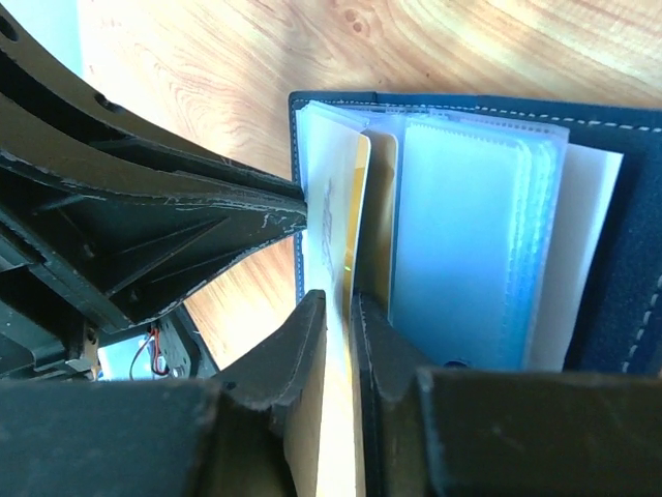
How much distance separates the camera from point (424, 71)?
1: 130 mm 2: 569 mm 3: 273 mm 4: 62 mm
1
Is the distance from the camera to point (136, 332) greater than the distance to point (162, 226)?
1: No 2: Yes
2
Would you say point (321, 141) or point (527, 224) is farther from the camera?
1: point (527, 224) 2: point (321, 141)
2
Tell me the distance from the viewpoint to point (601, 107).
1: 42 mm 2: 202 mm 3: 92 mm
3
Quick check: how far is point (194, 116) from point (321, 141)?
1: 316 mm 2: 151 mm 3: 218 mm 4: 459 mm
2
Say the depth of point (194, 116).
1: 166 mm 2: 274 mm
2
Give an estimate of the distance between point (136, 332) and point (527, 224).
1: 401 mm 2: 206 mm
1
